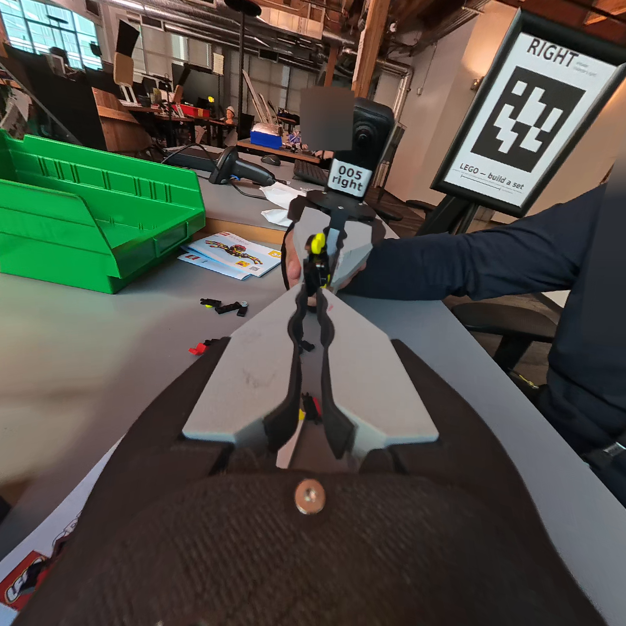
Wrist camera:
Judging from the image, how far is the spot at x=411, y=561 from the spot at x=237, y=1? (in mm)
4493
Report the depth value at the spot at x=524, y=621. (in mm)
37
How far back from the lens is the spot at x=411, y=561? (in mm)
42
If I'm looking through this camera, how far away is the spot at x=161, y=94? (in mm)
3206
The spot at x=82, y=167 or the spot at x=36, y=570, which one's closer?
spot at x=36, y=570
